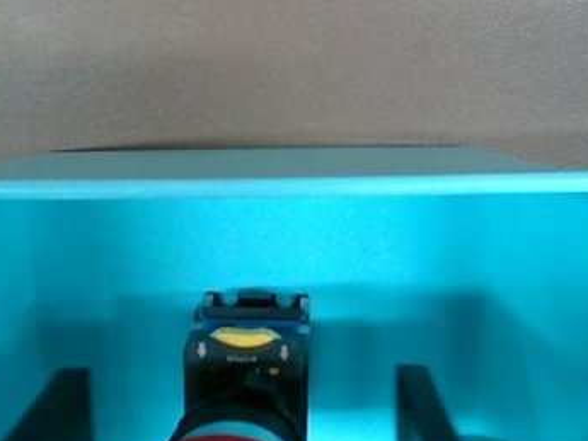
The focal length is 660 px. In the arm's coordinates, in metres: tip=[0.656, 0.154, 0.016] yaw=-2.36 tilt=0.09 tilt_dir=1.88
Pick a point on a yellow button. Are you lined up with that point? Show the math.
Yellow button: pixel (241, 339)
Where the gripper would land: (253, 348)
Offset right in the picture ≈ 0.002 m
Offset up in the picture ≈ 0.023 m
Picture right, in the arm's axes = (cos(yaw), sin(yaw)) = (cos(-2.36), sin(-2.36)) = (-0.710, -0.704)
Picture up, in the arm's axes = (-sin(yaw), cos(yaw)) = (0.704, -0.710)
Move = offset right × picture right + offset up × picture up = 0.002 × (-0.710, -0.704) + 0.023 × (0.704, -0.710) = (0.015, -0.018) m
New position = tip + move = (0.656, 0.154) + (0.015, -0.018) = (0.671, 0.136) m
Length of the move = √(0.015² + (-0.018)²) = 0.023 m
Lined up (within 0.02 m)? 0.023 ≥ 0.02, so no
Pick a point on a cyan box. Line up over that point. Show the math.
Cyan box: pixel (488, 268)
Where the gripper would land: (253, 348)
Offset right in the picture ≈ 0.064 m
Offset up in the picture ≈ 0.024 m
Picture right, in the arm's axes = (cos(yaw), sin(yaw)) = (cos(-2.36), sin(-2.36)) = (-0.710, -0.704)
Picture up, in the arm's axes = (-sin(yaw), cos(yaw)) = (0.704, -0.710)
Move = offset right × picture right + offset up × picture up = 0.064 × (-0.710, -0.704) + 0.024 × (0.704, -0.710) = (-0.029, -0.062) m
New position = tip + move = (0.656, 0.154) + (-0.029, -0.062) = (0.627, 0.092) m
Length of the move = √((-0.029)² + (-0.062)²) = 0.068 m
Lined up before the move (within 0.02 m)? 0.068 ≥ 0.02, so no
